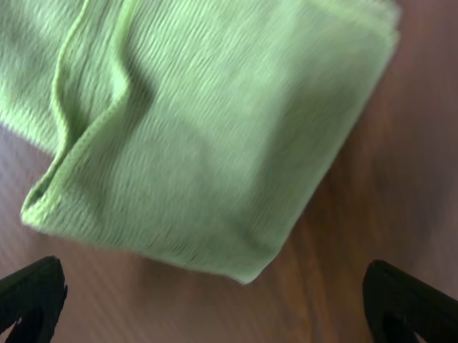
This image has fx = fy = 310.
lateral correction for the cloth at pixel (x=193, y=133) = 0.008 m left
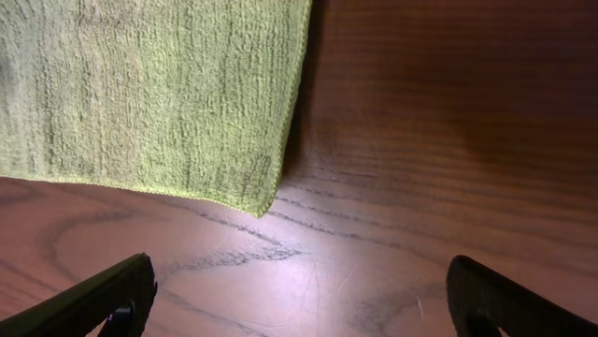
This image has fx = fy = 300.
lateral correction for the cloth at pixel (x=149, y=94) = 0.085 m left
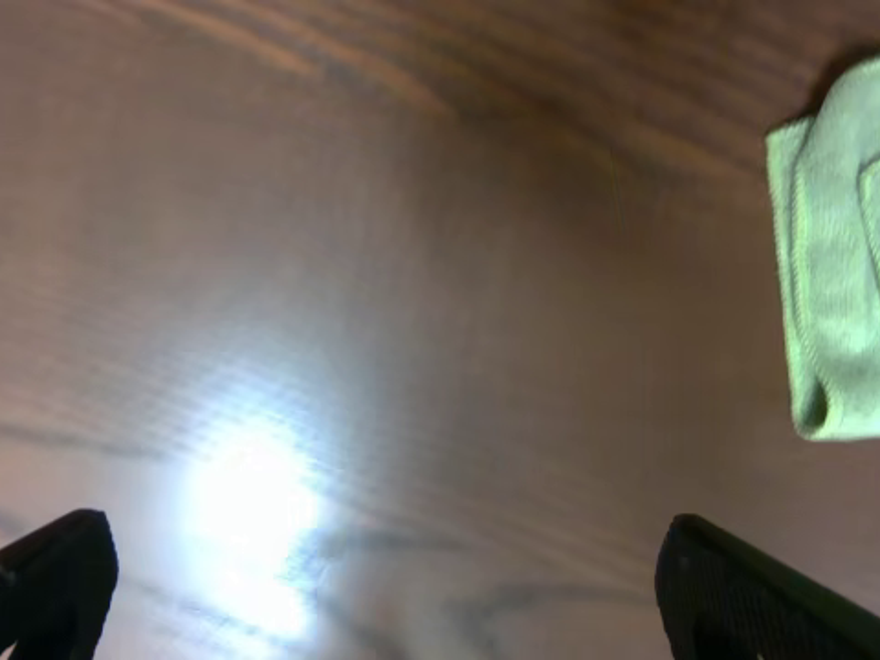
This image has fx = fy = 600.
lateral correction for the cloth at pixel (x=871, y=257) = 0.205 m right
